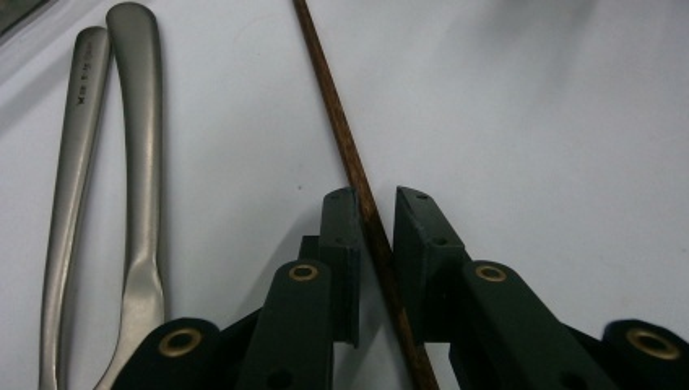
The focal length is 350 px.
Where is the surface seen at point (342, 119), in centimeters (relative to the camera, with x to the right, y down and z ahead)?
(-0.1, -2.8, 13.2)

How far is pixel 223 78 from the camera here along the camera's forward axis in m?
0.137

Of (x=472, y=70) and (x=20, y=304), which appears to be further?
(x=472, y=70)

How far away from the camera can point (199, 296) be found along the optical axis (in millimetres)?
107

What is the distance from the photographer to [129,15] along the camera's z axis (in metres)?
0.139

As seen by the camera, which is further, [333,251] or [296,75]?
[296,75]

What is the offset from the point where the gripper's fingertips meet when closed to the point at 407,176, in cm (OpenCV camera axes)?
(1.3, -1.4, 1.2)

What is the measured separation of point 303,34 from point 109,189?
9.4cm

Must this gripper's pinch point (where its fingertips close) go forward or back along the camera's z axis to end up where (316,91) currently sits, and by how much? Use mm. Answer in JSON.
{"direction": "forward", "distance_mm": 24}

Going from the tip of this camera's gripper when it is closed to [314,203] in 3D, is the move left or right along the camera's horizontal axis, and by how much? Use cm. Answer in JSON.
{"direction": "left", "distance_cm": 2.0}

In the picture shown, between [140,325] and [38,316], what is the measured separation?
3.1 centimetres

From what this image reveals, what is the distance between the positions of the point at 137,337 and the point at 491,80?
0.154 meters

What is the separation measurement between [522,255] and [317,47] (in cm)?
11.0

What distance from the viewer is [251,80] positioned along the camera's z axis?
0.137 meters

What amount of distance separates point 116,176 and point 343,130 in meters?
0.080

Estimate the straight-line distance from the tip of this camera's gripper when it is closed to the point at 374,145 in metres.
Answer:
0.030

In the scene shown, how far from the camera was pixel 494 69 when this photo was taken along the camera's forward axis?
0.146 m

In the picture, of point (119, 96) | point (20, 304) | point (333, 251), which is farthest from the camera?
point (119, 96)

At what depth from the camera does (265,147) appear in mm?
127

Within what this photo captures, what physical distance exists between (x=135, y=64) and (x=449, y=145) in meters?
0.121

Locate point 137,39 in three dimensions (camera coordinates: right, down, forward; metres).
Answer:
(-0.080, -0.060, 0.135)

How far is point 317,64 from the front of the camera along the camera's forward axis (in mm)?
141

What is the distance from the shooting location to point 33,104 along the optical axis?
0.422 ft

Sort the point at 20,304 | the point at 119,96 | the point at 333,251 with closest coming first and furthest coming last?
the point at 333,251 < the point at 20,304 < the point at 119,96

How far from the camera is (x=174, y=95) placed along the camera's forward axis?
13.3 centimetres

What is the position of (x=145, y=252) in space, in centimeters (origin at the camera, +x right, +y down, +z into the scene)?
(-6.1, 1.8, 10.7)
